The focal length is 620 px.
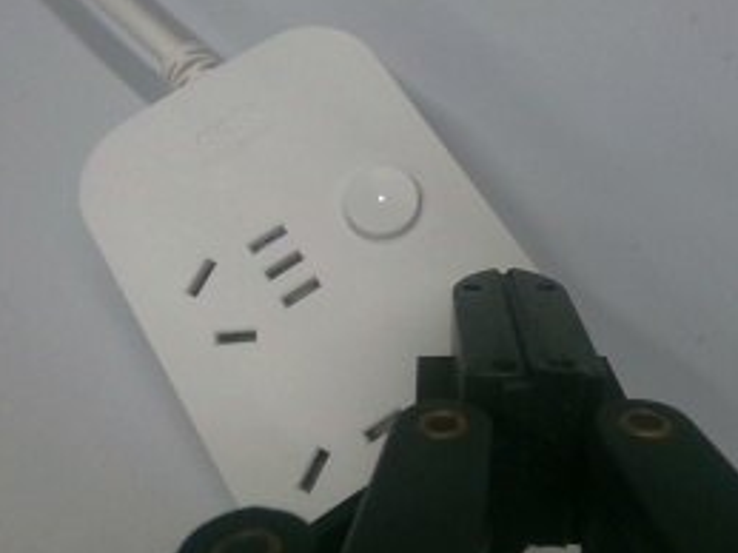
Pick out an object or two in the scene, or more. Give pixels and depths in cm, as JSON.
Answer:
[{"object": "round switch button", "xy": [383, 203], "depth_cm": 11.8}, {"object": "power strip", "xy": [200, 212], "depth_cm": 12.4}]

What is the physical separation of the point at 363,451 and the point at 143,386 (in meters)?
0.066

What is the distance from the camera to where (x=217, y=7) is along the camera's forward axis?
0.176m

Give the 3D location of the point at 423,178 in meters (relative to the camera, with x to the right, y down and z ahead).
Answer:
(0.011, -0.019, 0.119)

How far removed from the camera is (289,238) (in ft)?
0.393

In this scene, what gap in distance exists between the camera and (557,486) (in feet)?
0.227

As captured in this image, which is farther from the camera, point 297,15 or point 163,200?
point 297,15

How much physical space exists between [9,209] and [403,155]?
0.351 feet

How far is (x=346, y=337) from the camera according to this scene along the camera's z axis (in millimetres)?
113

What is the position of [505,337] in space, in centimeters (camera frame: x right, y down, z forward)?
(1.7, 0.8, 7.5)

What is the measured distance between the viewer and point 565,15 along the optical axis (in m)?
0.162

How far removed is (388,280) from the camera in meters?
0.115

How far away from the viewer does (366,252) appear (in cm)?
11.7

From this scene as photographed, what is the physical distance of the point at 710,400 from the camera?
129mm

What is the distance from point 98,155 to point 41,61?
0.068m

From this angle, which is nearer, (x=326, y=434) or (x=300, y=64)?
(x=326, y=434)

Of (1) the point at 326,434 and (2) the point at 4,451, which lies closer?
(1) the point at 326,434

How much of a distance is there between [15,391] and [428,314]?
4.06 inches
